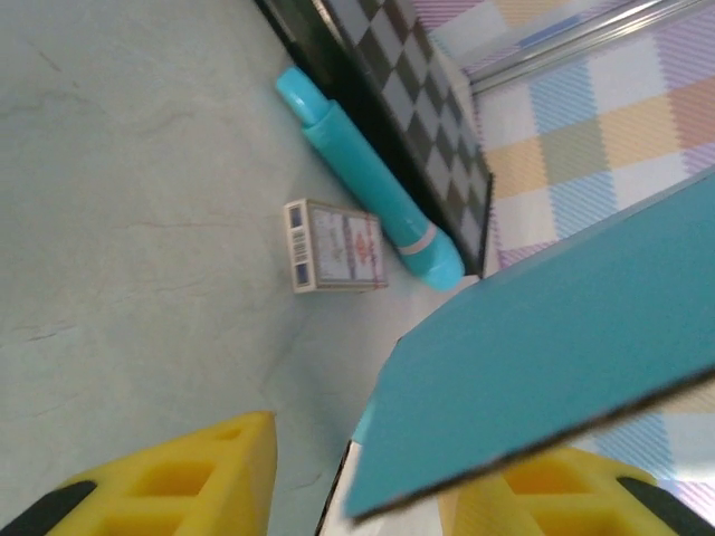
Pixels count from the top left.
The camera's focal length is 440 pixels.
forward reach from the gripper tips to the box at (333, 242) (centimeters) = 20.5
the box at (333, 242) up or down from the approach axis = down
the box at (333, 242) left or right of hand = left
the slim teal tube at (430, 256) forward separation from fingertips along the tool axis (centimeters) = 28.1
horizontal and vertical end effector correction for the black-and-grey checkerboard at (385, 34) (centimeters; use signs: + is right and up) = +3.0, +9.0
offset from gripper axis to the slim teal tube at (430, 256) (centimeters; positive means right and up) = +6.9, -8.5
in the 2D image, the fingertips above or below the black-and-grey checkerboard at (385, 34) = below
